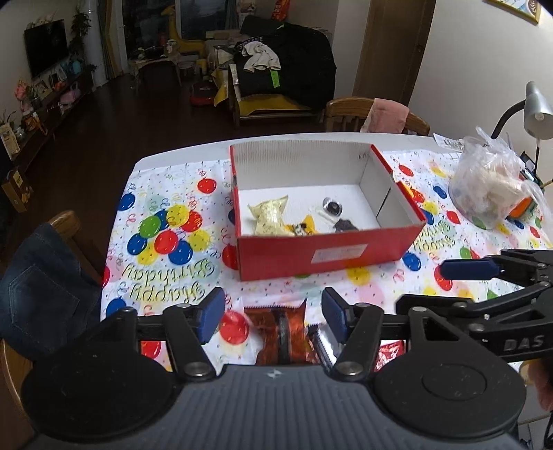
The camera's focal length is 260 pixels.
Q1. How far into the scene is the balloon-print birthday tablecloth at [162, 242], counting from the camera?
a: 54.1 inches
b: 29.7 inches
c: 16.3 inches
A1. c: 16.3 inches

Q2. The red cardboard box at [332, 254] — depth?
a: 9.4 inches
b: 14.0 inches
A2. b: 14.0 inches

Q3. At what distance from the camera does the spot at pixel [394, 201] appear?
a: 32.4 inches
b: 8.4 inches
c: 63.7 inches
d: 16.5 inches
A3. d: 16.5 inches

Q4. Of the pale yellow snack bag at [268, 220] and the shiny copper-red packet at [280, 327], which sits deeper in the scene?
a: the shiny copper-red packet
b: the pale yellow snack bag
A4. b: the pale yellow snack bag

